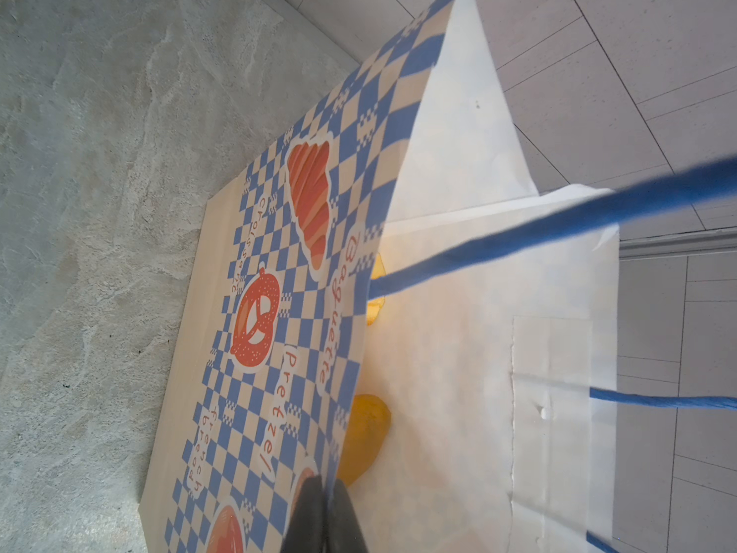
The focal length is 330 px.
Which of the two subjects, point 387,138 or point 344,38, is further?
point 344,38

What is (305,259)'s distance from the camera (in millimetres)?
132

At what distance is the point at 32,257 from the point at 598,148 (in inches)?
28.45

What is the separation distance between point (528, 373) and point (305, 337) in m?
0.221

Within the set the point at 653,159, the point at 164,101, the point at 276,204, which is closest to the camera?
the point at 276,204

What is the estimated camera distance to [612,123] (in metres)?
0.530

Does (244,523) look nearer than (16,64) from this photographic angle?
Yes

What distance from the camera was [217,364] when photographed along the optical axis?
0.184 m

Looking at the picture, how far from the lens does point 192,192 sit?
11.77 inches

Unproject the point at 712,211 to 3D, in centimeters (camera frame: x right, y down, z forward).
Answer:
(58.7, -10.4, 66.6)

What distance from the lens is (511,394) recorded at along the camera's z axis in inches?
11.03

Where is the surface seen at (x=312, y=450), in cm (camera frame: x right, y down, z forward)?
(-1.6, 4.7, 9.2)

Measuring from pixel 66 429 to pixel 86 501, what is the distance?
60 millimetres

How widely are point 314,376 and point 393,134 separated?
0.072 m

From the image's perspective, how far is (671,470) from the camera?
2.257 feet

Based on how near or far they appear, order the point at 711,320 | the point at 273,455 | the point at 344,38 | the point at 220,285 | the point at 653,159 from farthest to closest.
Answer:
the point at 711,320, the point at 653,159, the point at 344,38, the point at 220,285, the point at 273,455

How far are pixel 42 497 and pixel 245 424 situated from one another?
9.43 inches

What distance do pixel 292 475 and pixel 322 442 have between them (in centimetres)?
2.6

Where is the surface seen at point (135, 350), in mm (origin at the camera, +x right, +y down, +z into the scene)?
(-204, 61, 265)

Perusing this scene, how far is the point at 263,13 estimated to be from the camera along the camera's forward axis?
349 millimetres

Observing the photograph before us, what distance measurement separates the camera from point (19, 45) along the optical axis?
224mm

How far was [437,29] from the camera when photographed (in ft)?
0.331

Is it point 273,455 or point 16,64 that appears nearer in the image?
point 273,455
